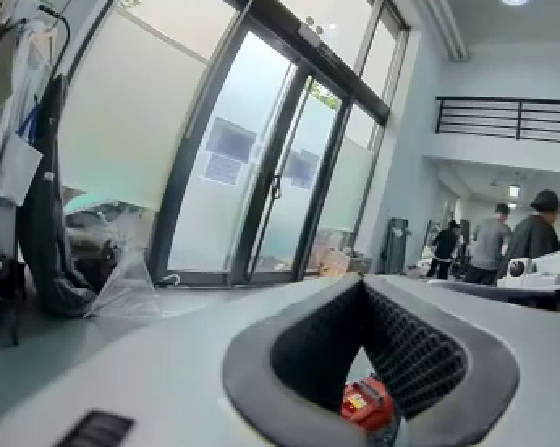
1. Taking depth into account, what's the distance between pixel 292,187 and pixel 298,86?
1.10 m.
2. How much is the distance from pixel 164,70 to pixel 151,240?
1.33 m.
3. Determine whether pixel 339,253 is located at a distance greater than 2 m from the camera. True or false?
True.
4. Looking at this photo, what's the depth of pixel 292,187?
2.74 m.
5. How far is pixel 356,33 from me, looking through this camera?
2.51 m.
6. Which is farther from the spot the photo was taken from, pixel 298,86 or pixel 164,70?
Pixel 298,86.
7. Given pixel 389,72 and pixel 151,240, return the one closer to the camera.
Pixel 151,240.
